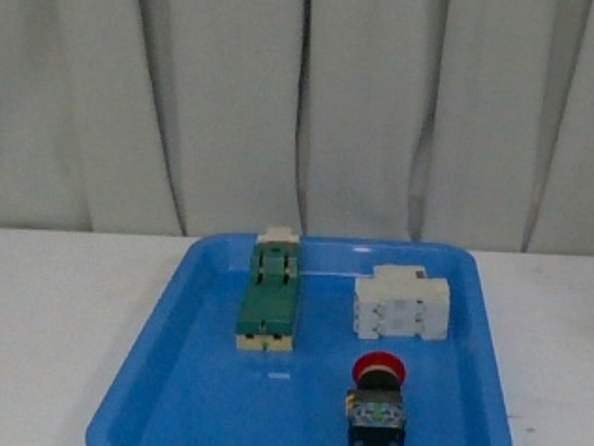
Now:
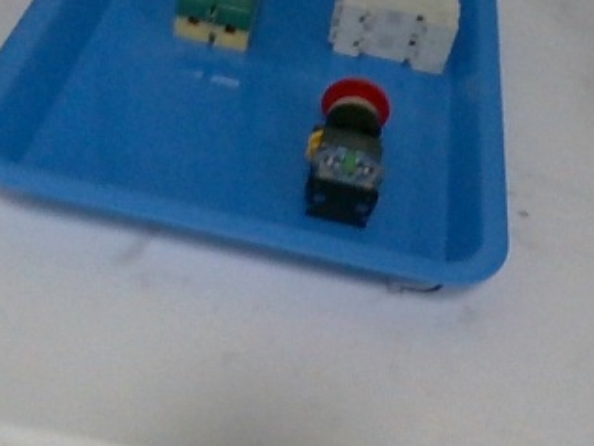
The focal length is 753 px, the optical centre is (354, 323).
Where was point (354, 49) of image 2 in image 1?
[374, 334]
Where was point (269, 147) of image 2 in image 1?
[318, 415]
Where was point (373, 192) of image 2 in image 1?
[399, 431]
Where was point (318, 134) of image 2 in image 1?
[352, 396]
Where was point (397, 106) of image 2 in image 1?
[413, 367]
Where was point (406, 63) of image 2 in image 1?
[417, 336]
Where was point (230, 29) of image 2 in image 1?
[277, 336]
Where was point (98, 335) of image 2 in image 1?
out of view
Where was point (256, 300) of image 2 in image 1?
out of view
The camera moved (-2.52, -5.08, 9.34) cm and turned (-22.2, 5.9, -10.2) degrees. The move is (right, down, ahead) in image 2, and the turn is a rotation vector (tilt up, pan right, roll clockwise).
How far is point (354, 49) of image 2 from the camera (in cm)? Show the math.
Same point in image 1: (374, 334)
Lens distortion: small
Corrected for the turn = (374, 334) rotated by (22.2, -5.9, 10.2) degrees = (320, 26)
Disparity in x = 320 - 354 = -34 px
Pixels from centre = 320 - 354 = -34 px
Depth = (focal length * move right - pixels from centre * move ahead) / disparity = (753 * (-2.52) - (-34) * 9.34) / (-34) = (-1897.56 - (-317.56)) / (-34) = -1580 / (-34) = 46.5 cm
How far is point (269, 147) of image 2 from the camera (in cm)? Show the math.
Same point in image 1: (318, 415)
Lens distortion: small
Corrected for the turn = (318, 415) rotated by (22.2, -5.9, 10.2) degrees = (247, 103)
Disparity in y = 103 - 147 = -44 px
Pixels from centre = 103 - 323 = -220 px
Depth = (focal length * move down - pixels from centre * move ahead) / disparity = (753 * (-5.08) - (-220) * 9.34) / (-44) = (-3825.24 - (-2054.8)) / (-44) = -1770.44 / (-44) = 40.2 cm
